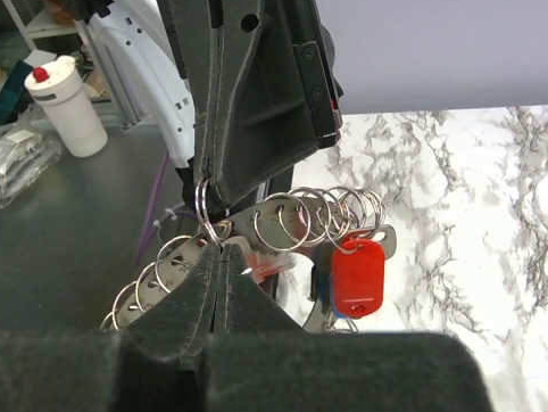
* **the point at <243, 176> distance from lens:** 165mm
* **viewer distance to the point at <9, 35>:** 2614mm
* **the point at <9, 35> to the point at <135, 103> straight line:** 2395mm
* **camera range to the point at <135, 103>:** 848mm
